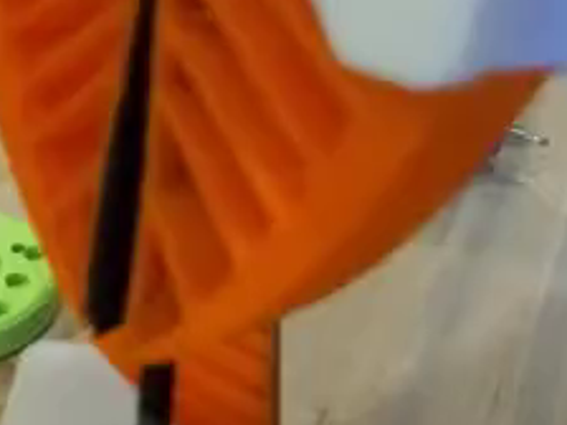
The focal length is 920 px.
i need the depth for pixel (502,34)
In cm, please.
8.8 cm
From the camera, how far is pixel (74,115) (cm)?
13.5 cm
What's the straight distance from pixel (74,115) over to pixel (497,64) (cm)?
6.8 cm
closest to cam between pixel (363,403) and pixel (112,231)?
pixel (112,231)
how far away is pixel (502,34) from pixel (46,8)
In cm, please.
7.2 cm
